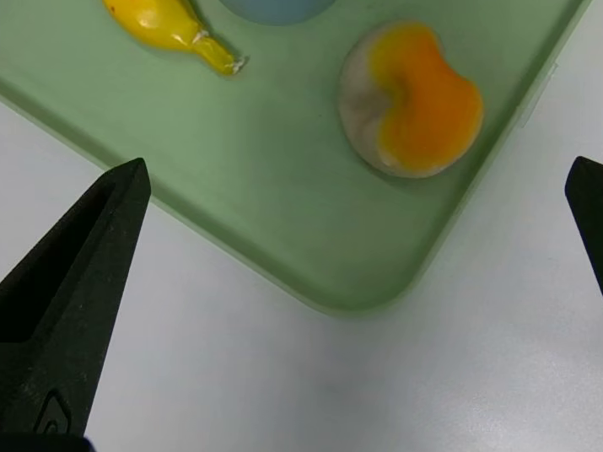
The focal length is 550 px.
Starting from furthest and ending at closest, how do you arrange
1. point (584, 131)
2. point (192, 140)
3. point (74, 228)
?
point (192, 140), point (584, 131), point (74, 228)

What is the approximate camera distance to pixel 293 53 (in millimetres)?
247

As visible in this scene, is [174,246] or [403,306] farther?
[174,246]

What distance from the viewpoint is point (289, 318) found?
0.248 meters

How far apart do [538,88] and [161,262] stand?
0.607 feet

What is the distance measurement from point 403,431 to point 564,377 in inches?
2.76

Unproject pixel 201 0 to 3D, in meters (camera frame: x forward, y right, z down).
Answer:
(0.256, -0.047, -0.107)

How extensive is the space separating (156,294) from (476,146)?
0.527 feet

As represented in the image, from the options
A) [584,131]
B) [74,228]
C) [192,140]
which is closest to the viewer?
[74,228]

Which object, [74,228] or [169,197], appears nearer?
[74,228]

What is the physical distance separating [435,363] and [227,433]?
99 mm

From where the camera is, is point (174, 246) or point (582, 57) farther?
point (174, 246)

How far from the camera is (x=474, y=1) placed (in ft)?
0.754

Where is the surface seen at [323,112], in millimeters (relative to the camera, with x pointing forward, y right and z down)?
(243, 10, -51)

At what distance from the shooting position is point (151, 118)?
26.1cm

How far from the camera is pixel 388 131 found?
7.98 inches

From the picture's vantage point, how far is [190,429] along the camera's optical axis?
257 mm

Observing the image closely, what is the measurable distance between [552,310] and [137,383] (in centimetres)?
18.9

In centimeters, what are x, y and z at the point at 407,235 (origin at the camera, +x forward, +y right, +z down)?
(23.6, 4.6, 0.4)

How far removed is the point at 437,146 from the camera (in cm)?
19.8

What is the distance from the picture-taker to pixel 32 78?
275 millimetres

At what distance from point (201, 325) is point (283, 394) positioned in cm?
4.9

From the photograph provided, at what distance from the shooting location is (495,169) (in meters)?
0.230
